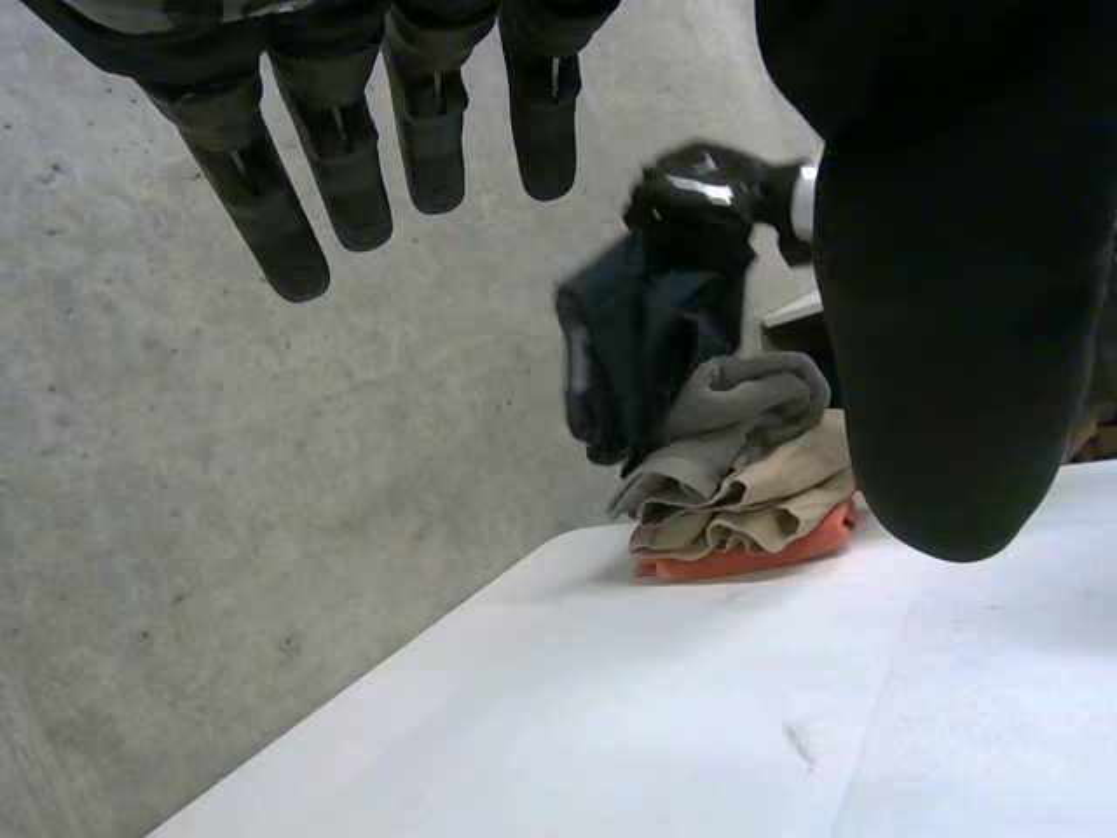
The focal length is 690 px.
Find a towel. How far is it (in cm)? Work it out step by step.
Pixel: (739, 409)
Endpoints: (620, 489), (810, 360)
Size in pixels = √((810 − 620)² + (489 − 360)²) = 230 px
True size ≈ 22.2 cm
Depth = focal length × true size / size in pixels = 690 × 22.2 / 230 = 66.6 cm
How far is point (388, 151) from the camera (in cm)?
91.5
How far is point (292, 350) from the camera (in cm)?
76.1
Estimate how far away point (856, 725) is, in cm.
39.5
